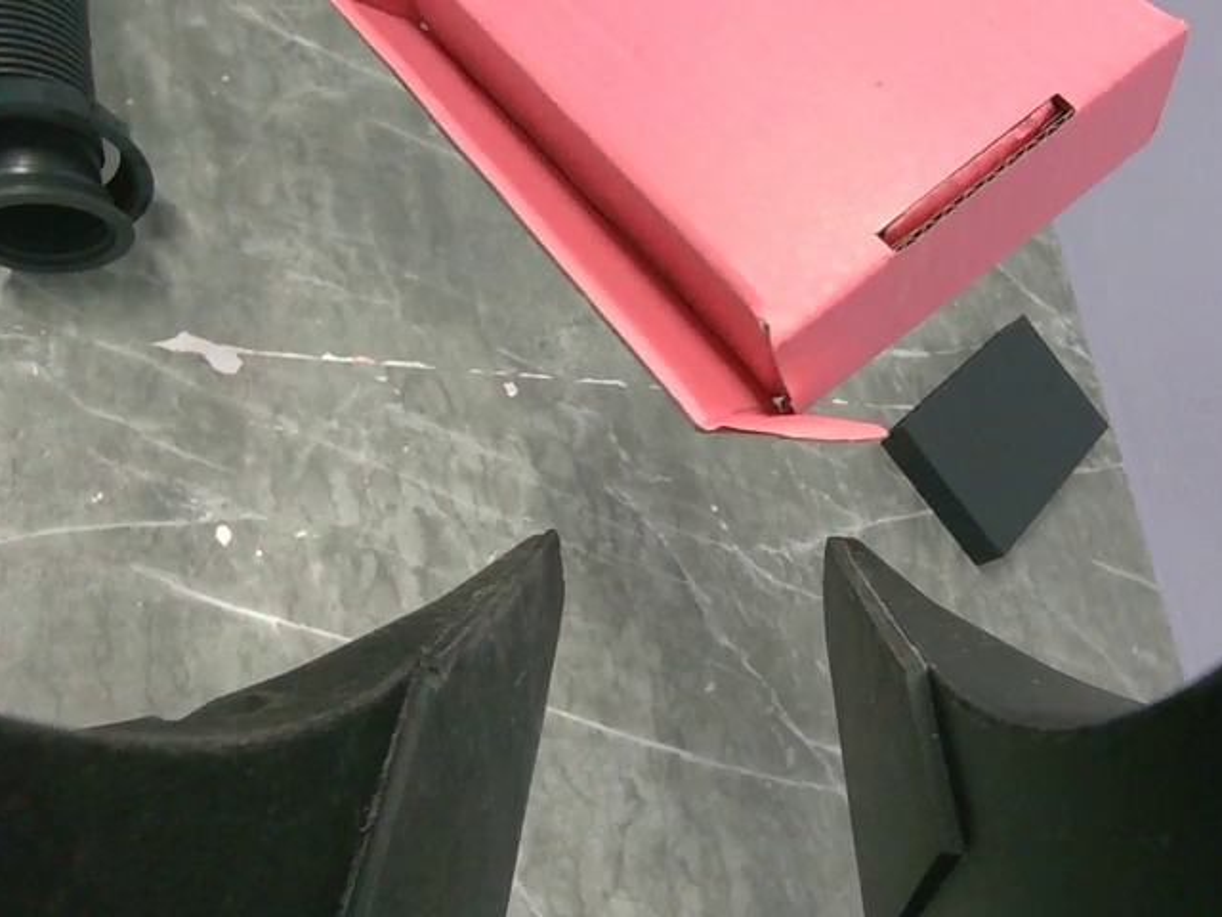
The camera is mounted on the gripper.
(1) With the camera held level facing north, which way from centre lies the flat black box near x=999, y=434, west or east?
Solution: east
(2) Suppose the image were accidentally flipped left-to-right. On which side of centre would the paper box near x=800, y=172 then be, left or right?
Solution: left
